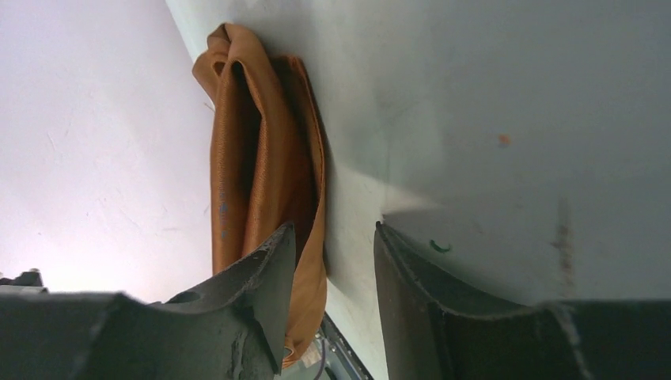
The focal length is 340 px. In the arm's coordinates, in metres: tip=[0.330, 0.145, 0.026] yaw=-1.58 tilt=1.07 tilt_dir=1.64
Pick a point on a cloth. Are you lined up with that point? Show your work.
Cloth: pixel (267, 150)
Spot straight below the gripper: (369, 211)
Error right in the image ≈ -0.043 m
Error up in the image ≈ 0.015 m
Image right, in the arm's axes = (cos(yaw), sin(yaw)) = (cos(-1.58), sin(-1.58)) = (-0.009, -1.000)
Image up, in the arm's axes = (-sin(yaw), cos(yaw)) = (1.000, -0.009)
Move = error right × image right + error up × image up = -0.043 × (-0.009, -1.000) + 0.015 × (1.000, -0.009) = (0.015, 0.043) m
New position = tip + move = (0.330, 0.145) + (0.015, 0.043) = (0.345, 0.188) m
Distance to move = √(0.015² + 0.043²) = 0.046 m
Lined up (within 0.02 m)? 0.046 ≥ 0.02, so no
